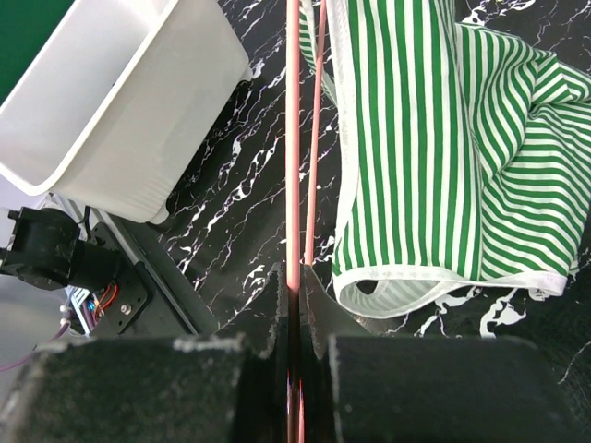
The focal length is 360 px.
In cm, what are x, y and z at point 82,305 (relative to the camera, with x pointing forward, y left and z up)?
(53.8, 32.5, -12.1)

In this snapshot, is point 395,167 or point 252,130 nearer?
point 395,167

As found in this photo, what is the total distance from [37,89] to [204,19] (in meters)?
0.303

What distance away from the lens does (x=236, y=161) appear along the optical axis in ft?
1.655

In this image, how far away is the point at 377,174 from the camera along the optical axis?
10.11 inches

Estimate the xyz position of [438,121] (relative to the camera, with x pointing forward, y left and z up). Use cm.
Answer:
(24.8, -9.6, 7.2)

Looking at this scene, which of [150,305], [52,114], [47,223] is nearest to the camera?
[47,223]

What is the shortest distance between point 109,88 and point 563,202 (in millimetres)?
667

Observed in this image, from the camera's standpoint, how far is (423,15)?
0.756 ft

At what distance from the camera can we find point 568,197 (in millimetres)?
262

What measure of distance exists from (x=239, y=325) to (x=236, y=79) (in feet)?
1.683

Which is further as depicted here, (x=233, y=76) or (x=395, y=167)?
(x=233, y=76)

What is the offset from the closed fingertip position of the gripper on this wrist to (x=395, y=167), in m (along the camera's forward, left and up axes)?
(0.108, -0.070, 0.061)

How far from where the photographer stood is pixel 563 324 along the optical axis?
27.5 centimetres

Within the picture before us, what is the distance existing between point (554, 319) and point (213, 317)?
0.336 m

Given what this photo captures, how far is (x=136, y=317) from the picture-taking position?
0.477 meters

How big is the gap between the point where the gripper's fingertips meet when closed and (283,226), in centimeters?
28.0

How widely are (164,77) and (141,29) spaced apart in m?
0.255

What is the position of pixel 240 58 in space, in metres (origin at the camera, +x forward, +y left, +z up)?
(0.524, 0.085, 0.243)

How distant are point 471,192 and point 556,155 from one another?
0.081 metres

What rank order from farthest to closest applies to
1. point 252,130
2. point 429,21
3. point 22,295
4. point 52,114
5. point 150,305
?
point 22,295, point 52,114, point 252,130, point 150,305, point 429,21

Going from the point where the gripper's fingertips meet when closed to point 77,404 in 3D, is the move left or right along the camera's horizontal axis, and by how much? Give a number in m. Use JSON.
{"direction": "left", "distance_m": 0.017}

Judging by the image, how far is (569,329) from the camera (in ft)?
0.894

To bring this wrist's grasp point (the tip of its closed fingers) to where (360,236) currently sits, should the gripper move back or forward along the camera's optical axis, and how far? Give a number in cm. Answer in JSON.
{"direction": "forward", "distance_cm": 11.6}

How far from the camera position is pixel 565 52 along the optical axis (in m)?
0.354

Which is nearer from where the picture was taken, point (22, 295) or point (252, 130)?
point (252, 130)

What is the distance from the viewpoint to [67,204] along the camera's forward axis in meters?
0.652
